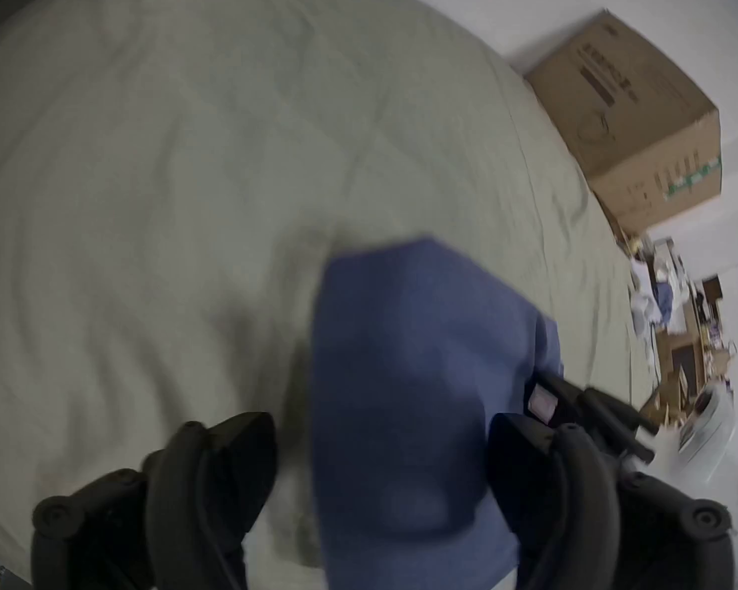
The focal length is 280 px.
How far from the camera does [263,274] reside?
0.412ft

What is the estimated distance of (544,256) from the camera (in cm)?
26.8

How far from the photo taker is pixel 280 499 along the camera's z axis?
98 mm

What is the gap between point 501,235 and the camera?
23.3 centimetres

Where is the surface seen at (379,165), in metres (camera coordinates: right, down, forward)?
(0.007, -0.091, 0.185)

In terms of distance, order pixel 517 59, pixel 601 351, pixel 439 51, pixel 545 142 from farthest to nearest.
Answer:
pixel 517 59 > pixel 545 142 > pixel 439 51 > pixel 601 351

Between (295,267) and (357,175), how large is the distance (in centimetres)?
7.9

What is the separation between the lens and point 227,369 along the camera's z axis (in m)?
0.106

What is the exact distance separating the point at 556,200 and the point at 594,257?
134mm

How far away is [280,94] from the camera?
0.533ft

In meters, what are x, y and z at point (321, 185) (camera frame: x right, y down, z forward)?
(-0.028, -0.063, 0.156)

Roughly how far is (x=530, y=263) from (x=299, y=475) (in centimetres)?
25.9

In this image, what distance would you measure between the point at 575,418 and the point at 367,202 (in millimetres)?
185

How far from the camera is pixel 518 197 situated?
0.281 m

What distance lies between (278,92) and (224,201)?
10.4cm

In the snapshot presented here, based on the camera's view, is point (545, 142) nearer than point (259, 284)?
No

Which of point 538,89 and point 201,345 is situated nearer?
point 201,345

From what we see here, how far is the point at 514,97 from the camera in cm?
48.2

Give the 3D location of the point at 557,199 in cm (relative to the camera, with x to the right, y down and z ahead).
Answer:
(29.1, -15.0, 36.1)

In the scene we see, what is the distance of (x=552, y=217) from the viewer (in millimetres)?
321

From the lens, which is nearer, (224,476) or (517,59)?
(224,476)

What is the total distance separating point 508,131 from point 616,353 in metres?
0.400

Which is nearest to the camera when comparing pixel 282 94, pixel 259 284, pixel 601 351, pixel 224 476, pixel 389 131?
pixel 224 476
